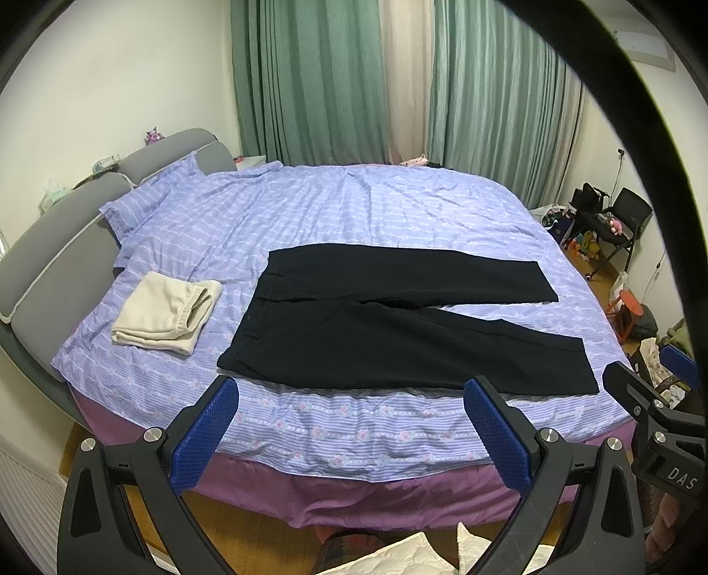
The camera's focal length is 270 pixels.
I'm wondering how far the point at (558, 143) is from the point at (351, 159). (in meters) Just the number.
2.12
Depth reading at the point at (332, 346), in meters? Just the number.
0.59
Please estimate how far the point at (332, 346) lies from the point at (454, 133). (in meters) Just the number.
2.27
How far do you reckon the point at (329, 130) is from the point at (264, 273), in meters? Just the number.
1.98
